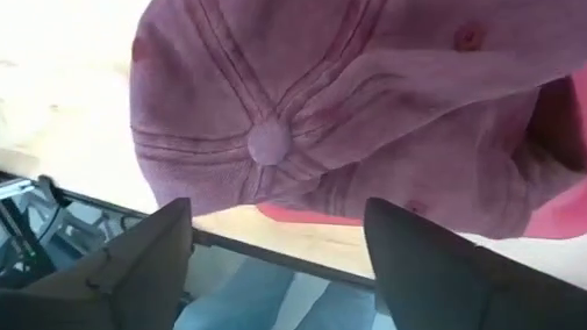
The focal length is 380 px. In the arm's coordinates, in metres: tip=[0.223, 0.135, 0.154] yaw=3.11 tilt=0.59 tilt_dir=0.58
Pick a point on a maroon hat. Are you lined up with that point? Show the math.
Maroon hat: pixel (342, 78)
Going straight down, the gripper lands at: (321, 152)
Error right in the picture ≈ 0.000 m
Error up in the picture ≈ 0.025 m
Picture right, in the arm's axes = (cos(yaw), sin(yaw)) = (cos(3.11), sin(3.11)) = (-1.000, 0.032)
Picture up, in the arm's axes = (-sin(yaw), cos(yaw)) = (-0.032, -1.000)
Move = error right * picture right + error up * picture up = 0.000 * (-1.000, 0.032) + 0.025 * (-0.032, -1.000) = (-0.001, -0.025) m
Target = tip + move = (0.223, 0.135) + (-0.001, -0.025) = (0.222, 0.110) m
Distance to move = sqrt((-0.001)^2 + (-0.025)^2) = 0.025 m
Lined up (within 0.02 m)? 0.025 >= 0.02, so no
